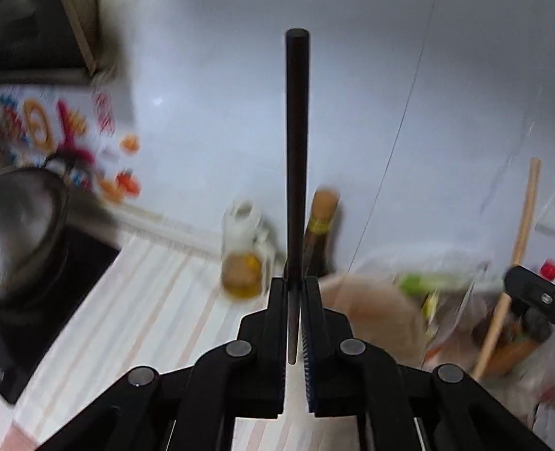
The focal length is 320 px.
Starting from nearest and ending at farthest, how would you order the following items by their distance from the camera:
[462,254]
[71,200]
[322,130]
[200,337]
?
[322,130] < [462,254] < [200,337] < [71,200]

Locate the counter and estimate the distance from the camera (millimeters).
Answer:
(145,292), 500 millimeters

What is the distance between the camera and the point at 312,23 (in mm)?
272

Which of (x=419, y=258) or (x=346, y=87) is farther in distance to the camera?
(x=419, y=258)

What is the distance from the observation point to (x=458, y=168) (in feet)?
1.080

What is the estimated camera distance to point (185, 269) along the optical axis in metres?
0.545

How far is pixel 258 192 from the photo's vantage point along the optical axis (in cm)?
45.2

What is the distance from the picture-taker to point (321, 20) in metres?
0.268

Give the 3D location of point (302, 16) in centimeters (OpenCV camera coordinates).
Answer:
(2.4, -21.4, 26.9)

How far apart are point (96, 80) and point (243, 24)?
195 millimetres

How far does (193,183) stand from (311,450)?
1.422 ft

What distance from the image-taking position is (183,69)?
34.8 centimetres

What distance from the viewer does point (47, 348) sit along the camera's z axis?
1.252 feet

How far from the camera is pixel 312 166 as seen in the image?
0.394m

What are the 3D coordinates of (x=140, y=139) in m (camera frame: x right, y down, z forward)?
(-0.218, -0.132, 0.448)

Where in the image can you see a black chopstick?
(297, 143)

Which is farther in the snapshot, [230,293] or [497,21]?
[230,293]

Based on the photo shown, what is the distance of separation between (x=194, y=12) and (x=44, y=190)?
384mm

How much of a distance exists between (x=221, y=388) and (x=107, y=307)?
19.63 inches
